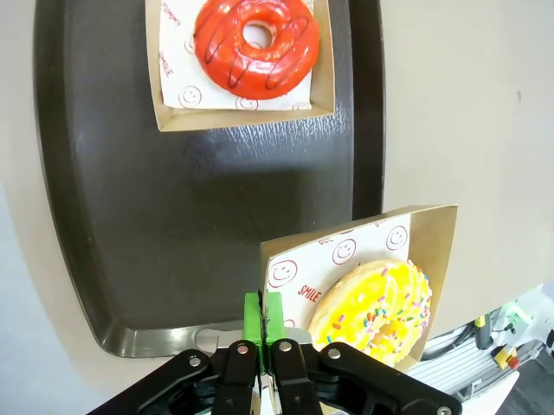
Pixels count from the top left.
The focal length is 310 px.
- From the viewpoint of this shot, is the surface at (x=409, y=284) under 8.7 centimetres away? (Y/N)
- N.
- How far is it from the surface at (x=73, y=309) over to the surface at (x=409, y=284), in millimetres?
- 313 millimetres.
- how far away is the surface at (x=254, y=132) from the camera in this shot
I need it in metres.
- 0.261 metres.
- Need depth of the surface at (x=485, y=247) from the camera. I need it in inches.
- 15.2 inches.
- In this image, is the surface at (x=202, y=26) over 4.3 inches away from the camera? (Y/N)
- Y.
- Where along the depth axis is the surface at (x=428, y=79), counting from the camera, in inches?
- 11.3 inches.
